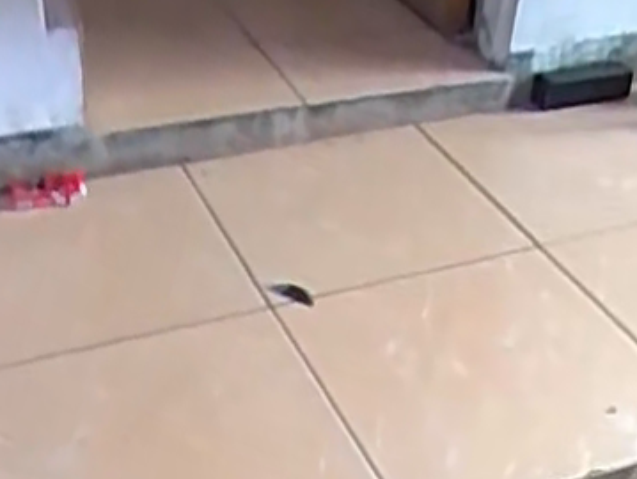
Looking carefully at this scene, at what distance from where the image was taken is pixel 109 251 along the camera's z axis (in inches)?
62.46

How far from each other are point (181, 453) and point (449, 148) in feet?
2.314

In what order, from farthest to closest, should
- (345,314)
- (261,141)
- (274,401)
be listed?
(261,141) > (345,314) > (274,401)

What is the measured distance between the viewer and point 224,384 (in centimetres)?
134.9

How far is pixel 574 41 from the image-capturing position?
1.951m

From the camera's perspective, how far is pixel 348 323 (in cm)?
143.2

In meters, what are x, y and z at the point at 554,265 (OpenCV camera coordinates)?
(0.331, 0.037, 1.591)

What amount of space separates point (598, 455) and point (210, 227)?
61.0 cm

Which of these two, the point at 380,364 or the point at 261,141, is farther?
the point at 261,141

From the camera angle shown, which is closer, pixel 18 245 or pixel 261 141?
pixel 18 245

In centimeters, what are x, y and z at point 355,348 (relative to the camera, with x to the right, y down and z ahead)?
(4.6, 13.5, 138.4)

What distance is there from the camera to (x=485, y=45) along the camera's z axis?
1.890 m

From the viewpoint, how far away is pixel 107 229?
159.6cm

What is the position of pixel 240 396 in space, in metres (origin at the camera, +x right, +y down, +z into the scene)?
(-0.094, 0.189, 1.337)

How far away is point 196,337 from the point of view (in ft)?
4.578

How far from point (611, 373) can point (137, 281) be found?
656 millimetres

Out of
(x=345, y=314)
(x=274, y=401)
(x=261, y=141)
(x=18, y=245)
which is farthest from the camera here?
(x=261, y=141)

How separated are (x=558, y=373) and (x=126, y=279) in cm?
60.6

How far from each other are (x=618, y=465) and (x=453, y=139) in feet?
2.066

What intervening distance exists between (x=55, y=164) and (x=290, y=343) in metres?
0.466

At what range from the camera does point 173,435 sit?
1266 mm

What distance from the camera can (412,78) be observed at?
215.7 cm
